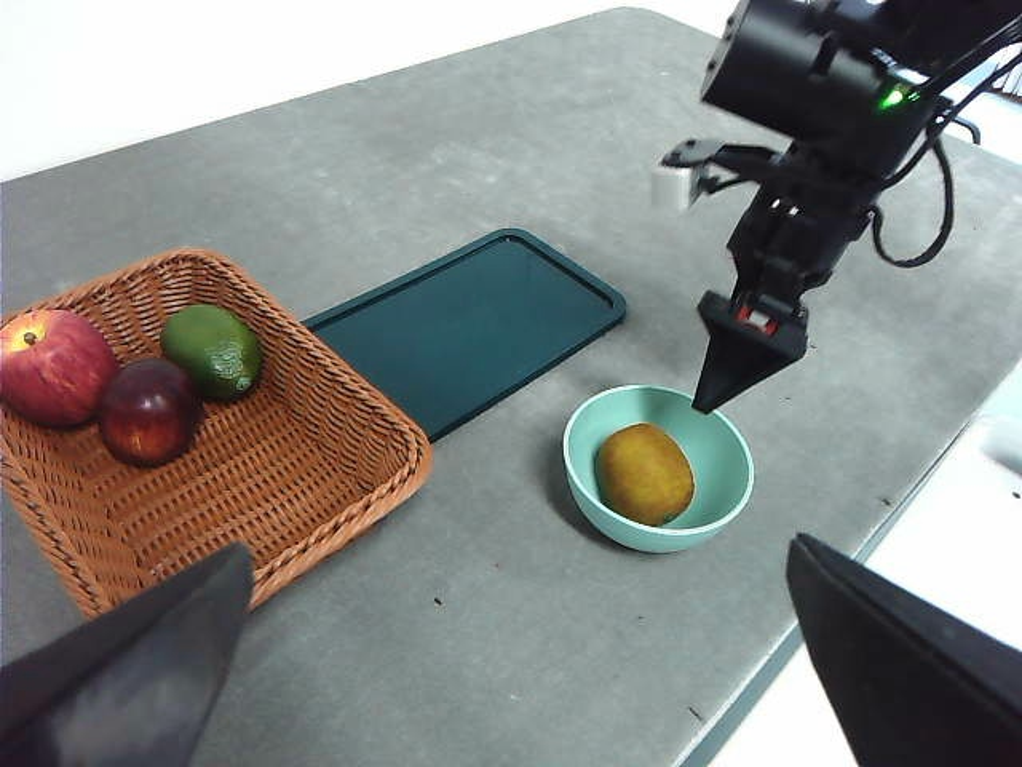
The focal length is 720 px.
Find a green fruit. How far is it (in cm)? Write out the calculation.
Position in the image: (203, 336)
Endpoints: (179, 311), (249, 388)
Size in pixels = √((249 − 179)² + (388 − 311)²) = 104 px
Real size ≈ 7.3 cm
Distance from the camera = focal length × real size ÷ size in pixels = 720 × 7.3 ÷ 104 = 50.5 cm
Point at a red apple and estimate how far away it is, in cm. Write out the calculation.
Position in the image: (58, 363)
Endpoints: (59, 310), (59, 425)
Size in pixels = 425 − 310 = 115 px
Real size ≈ 7.4 cm
Distance from the camera = focal length × real size ÷ size in pixels = 720 × 7.4 ÷ 115 = 46.3 cm
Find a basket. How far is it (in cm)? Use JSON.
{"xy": [293, 467], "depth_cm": 48.8}
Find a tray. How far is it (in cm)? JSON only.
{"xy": [455, 334], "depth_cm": 60.0}
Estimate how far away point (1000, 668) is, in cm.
8.0
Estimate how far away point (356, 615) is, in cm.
42.5
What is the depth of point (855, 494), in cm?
51.8
